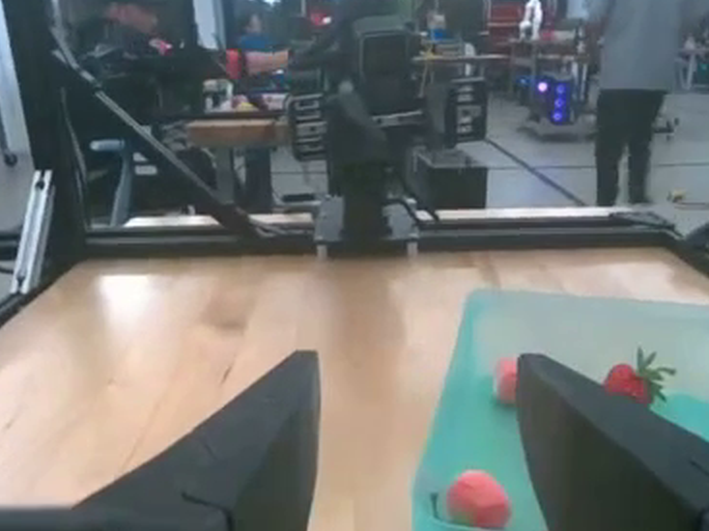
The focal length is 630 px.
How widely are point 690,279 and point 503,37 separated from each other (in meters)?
4.105

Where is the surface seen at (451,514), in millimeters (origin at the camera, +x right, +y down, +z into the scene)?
(50, 129, 319)

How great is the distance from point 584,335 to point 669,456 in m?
0.402

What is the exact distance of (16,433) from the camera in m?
0.412

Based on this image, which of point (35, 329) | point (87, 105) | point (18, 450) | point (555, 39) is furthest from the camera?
point (555, 39)

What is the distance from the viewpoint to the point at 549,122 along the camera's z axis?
442.7 cm

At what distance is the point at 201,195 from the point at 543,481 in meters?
0.678

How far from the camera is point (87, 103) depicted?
0.692 meters

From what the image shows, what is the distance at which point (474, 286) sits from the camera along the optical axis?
0.644 m

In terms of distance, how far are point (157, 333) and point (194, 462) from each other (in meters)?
0.515

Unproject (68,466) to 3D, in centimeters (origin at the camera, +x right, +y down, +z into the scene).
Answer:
(-17.3, 12.2, 37.7)

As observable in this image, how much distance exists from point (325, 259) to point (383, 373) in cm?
27.5

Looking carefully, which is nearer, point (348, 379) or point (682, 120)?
point (348, 379)

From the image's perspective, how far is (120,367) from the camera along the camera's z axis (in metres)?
0.495

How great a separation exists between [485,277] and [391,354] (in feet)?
0.668

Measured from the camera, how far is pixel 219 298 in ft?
2.055

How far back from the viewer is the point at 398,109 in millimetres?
579

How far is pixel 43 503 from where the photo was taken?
34.8 cm

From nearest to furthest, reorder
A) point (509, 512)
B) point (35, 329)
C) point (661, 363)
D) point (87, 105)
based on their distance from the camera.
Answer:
point (509, 512), point (661, 363), point (35, 329), point (87, 105)

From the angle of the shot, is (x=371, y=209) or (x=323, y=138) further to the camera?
(x=371, y=209)

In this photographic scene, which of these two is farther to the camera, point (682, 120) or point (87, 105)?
point (682, 120)

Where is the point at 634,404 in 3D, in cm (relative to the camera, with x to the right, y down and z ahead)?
(3.8, 1.9, 8.2)

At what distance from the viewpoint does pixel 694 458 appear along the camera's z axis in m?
0.067
